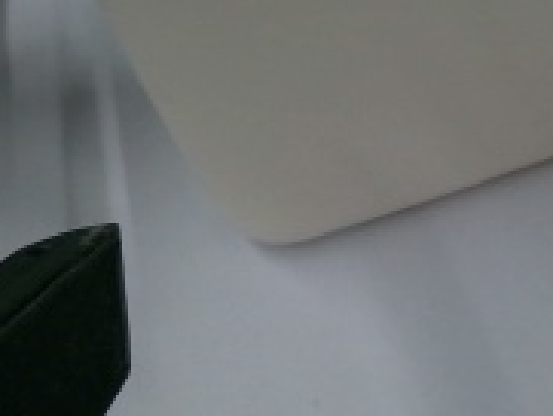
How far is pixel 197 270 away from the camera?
0.297m

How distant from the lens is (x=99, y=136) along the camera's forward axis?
1.172 ft

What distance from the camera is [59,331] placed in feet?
0.253

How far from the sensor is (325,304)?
274mm

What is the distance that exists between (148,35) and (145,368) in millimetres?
143

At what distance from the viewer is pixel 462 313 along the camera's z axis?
0.257 meters

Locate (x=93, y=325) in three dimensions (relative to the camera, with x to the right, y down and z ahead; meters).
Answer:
(-0.021, 0.014, 0.085)

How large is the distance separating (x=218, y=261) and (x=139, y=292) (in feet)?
0.117

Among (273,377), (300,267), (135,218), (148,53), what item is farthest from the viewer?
(135,218)

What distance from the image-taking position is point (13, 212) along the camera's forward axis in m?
0.339

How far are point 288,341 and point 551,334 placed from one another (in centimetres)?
10.3

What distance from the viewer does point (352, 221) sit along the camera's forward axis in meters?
0.280

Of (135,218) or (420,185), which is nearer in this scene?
(420,185)

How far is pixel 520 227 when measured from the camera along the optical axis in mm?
273

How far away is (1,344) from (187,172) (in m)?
0.265

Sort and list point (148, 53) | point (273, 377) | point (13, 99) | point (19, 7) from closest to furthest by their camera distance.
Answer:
point (148, 53) → point (273, 377) → point (13, 99) → point (19, 7)

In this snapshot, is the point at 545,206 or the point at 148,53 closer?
the point at 148,53

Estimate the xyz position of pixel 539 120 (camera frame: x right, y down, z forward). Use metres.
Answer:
(0.105, -0.035, 0.253)

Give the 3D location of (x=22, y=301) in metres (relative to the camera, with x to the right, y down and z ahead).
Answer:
(-0.025, 0.010, 0.073)

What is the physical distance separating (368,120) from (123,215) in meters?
0.143

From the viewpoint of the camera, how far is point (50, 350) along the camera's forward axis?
0.248ft

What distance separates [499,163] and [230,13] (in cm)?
14.4

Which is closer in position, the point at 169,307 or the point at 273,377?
the point at 273,377
